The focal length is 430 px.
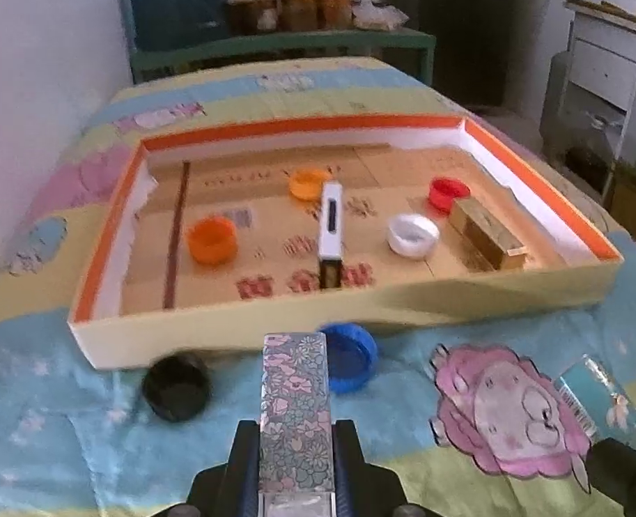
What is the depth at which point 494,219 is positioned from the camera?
10.14 inches

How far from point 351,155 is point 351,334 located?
21.7 centimetres

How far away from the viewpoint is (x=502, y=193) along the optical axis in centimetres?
32.0

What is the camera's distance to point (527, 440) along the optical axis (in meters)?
0.158

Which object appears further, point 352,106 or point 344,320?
point 352,106

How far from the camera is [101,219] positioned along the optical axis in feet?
0.984

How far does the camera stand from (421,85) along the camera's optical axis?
0.615 m

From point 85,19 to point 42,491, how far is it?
728 mm

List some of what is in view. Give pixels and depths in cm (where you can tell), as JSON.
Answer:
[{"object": "blue cap", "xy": [351, 357], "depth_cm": 18.8}, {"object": "floral lighter", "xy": [295, 407], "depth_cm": 11.4}, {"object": "red cap", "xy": [446, 192]}, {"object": "black cap", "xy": [177, 389], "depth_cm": 17.1}, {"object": "shallow orange-rimmed tray", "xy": [547, 281], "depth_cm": 20.5}, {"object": "white box", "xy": [331, 226], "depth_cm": 23.4}]

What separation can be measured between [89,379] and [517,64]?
8.403ft

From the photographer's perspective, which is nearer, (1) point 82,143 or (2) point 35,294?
(2) point 35,294

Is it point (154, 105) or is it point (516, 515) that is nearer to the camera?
point (516, 515)

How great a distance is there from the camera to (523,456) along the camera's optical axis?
0.151 m

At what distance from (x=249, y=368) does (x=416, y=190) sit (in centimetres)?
19.6

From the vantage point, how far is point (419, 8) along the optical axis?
180.4 cm

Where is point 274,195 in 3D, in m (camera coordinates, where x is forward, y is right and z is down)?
(0.309, -0.031, -0.046)

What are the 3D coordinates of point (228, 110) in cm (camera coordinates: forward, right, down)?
(49.8, -10.6, -18.4)

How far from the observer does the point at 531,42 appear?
6.342ft
